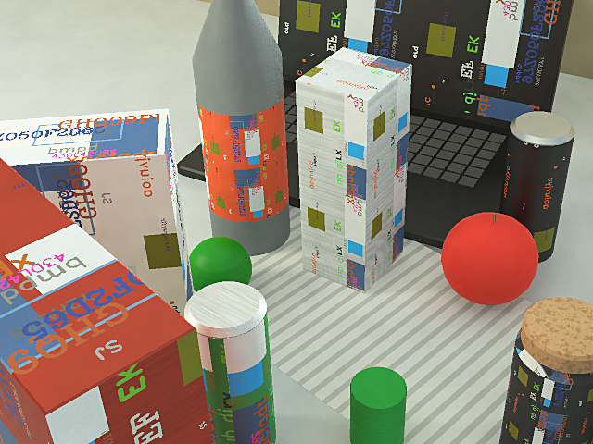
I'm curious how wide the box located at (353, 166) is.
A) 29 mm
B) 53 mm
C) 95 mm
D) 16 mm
C
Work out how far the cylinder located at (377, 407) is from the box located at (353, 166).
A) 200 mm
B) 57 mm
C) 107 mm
A
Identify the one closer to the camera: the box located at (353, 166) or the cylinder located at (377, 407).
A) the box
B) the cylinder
B
